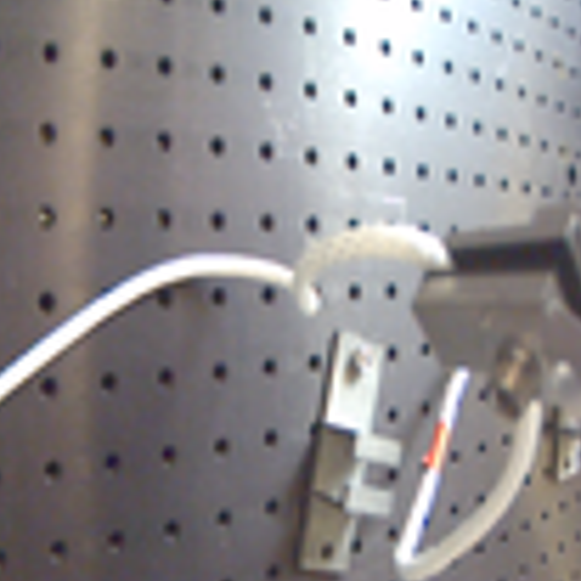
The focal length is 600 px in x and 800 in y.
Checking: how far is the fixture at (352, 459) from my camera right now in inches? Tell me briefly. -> I'd estimate 11.2 in.
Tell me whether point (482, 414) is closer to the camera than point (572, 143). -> yes
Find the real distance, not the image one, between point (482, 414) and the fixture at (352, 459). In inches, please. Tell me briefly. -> About 4.2 in.
